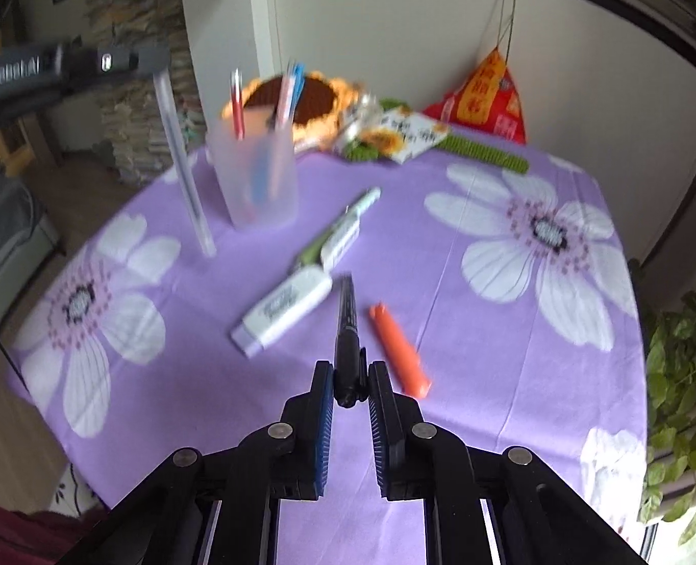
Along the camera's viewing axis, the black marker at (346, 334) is 0.14 metres out.
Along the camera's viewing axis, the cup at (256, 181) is 0.23 metres out.
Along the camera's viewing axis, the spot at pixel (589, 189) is 0.34 metres out.
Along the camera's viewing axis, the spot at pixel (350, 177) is 0.33 metres out.
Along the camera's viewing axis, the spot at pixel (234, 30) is 0.53 metres out.
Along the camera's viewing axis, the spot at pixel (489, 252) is 0.26 metres out.
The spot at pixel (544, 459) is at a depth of 0.14 metres.
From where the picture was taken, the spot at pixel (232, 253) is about 0.26 metres away.
